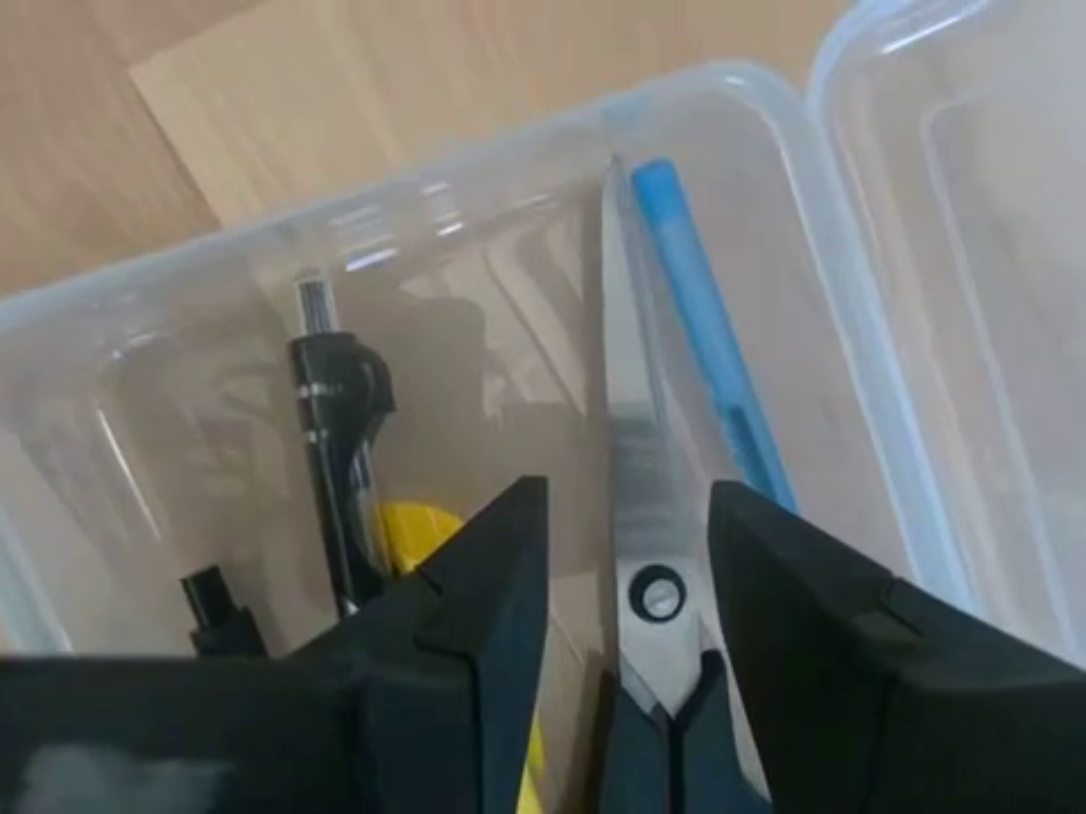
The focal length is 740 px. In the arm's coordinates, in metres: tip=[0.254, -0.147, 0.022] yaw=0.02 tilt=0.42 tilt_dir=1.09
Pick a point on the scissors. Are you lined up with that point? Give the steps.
Scissors: pixel (636, 478)
Going straight down, the gripper lands at: (582, 506)
Gap right in the image ~ 0.010 m
Gap up in the image ~ 0.005 m
Image right, in the arm's axes = (cos(yaw), sin(yaw)) = (cos(0.02), sin(0.02)) = (1.000, 0.020)
Image up, in the arm's axes = (-sin(yaw), cos(yaw)) = (-0.020, 1.000)
Move = gap right * image right + gap up * image up = 0.010 * (1.000, 0.020) + 0.005 * (-0.020, 1.000) = (0.010, 0.005) m
Goal = tip + move = (0.254, -0.147) + (0.010, 0.005) = (0.264, -0.142) m
Distance to move = sqrt(0.010**2 + 0.005**2) = 0.011 m
Lined up (within 0.02 m)? 0.011 < 0.02, so yes
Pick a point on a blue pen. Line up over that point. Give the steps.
Blue pen: pixel (711, 340)
Going straight down, the gripper lands at: (582, 506)
Gap right in the image ~ 0.025 m
Gap up in the image ~ 0.032 m
Image right, in the arm's axes = (cos(yaw), sin(yaw)) = (cos(0.02), sin(0.02)) = (1.000, 0.020)
Image up, in the arm's axes = (-sin(yaw), cos(yaw)) = (-0.020, 1.000)
Move = gap right * image right + gap up * image up = 0.025 * (1.000, 0.020) + 0.032 * (-0.020, 1.000) = (0.024, 0.033) m
Goal = tip + move = (0.254, -0.147) + (0.024, 0.033) = (0.278, -0.114) m
Distance to move = sqrt(0.024**2 + 0.033**2) = 0.041 m
Lined up before the move (within 0.02 m)? 0.041 >= 0.02, so no
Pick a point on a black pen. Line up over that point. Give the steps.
Black pen: pixel (333, 455)
Going straight down, the gripper lands at: (582, 506)
Gap right in the image ~ -0.045 m
Gap up in the image ~ 0.010 m
Image right, in the arm's axes = (cos(yaw), sin(yaw)) = (cos(0.02), sin(0.02)) = (1.000, 0.020)
Image up, in the arm's axes = (-sin(yaw), cos(yaw)) = (-0.020, 1.000)
Move = gap right * image right + gap up * image up = -0.045 * (1.000, 0.020) + 0.010 * (-0.020, 1.000) = (-0.045, 0.009) m
Goal = tip + move = (0.254, -0.147) + (-0.045, 0.009) = (0.209, -0.138) m
Distance to move = sqrt((-0.045)**2 + 0.009**2) = 0.046 m
Lined up before the move (within 0.02 m)? 0.046 >= 0.02, so no
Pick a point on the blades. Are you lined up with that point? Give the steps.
Blades: pixel (621, 340)
Going straight down, the gripper lands at: (582, 506)
Gap right in the image ~ 0.007 m
Gap up in the image ~ 0.031 m
Image right, in the arm's axes = (cos(yaw), sin(yaw)) = (cos(0.02), sin(0.02)) = (1.000, 0.020)
Image up, in the arm's axes = (-sin(yaw), cos(yaw)) = (-0.020, 1.000)
Move = gap right * image right + gap up * image up = 0.007 * (1.000, 0.020) + 0.031 * (-0.020, 1.000) = (0.006, 0.031) m
Goal = tip + move = (0.254, -0.147) + (0.006, 0.031) = (0.260, -0.116) m
Distance to move = sqrt(0.006**2 + 0.031**2) = 0.032 m
Lined up (within 0.02 m)? 0.032 >= 0.02, so no
